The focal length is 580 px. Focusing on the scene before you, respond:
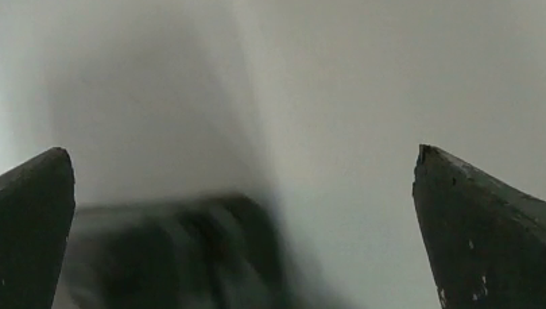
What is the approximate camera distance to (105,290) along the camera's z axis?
26.3cm

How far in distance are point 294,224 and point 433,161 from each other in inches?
7.41

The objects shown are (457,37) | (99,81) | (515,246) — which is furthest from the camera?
(99,81)

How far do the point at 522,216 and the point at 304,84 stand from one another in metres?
0.204

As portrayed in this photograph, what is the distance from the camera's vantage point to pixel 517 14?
8.84 inches

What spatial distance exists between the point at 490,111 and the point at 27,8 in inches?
15.26

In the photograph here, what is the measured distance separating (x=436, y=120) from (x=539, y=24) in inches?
2.27

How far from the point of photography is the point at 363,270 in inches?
11.65

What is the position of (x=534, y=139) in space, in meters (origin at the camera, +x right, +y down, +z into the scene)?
(0.102, -0.006, 0.231)

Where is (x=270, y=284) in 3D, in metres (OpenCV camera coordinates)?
(-0.002, 0.067, 0.312)

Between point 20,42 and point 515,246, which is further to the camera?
point 20,42

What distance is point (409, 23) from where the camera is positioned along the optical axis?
0.832 feet

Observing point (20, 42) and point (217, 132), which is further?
point (20, 42)

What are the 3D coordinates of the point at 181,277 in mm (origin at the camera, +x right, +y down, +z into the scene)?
(-42, 55, 268)

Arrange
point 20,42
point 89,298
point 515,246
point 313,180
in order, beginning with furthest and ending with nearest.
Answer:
point 20,42
point 313,180
point 89,298
point 515,246

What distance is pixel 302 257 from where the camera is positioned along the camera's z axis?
0.321m

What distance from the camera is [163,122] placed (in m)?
0.376

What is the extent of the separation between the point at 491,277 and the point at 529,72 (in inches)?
5.65

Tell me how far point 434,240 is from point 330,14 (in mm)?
166

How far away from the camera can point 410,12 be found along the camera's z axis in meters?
0.253

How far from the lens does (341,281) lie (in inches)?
12.07

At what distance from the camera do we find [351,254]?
0.299 m

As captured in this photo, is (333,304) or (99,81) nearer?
(333,304)
